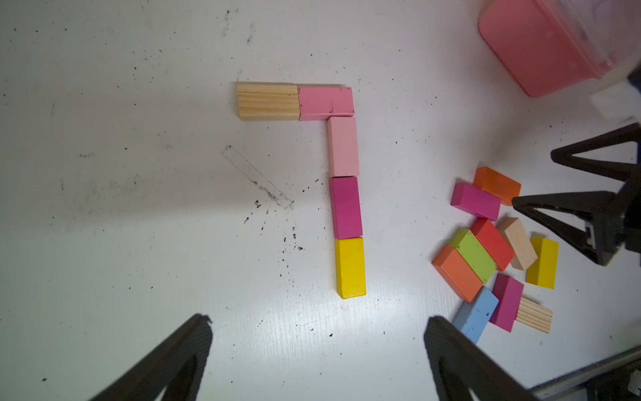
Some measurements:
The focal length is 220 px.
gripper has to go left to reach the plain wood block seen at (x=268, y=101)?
yes
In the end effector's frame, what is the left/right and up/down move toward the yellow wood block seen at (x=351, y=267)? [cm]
3.4 to the right, 7.8 down
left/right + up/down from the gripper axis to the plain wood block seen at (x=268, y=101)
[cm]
5.1 to the left, 6.9 up
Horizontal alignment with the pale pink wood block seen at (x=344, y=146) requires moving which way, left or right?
right
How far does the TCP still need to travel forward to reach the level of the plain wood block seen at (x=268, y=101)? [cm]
17.9
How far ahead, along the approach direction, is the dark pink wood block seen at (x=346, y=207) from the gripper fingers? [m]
0.147
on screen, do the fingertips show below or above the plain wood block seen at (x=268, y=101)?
below
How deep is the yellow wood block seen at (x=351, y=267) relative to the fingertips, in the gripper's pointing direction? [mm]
118
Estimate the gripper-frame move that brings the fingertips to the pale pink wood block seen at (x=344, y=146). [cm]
2.7 to the right, 2.7 up, 17.6 forward
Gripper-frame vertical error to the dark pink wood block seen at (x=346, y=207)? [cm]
2.6 down
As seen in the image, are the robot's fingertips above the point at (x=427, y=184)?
no
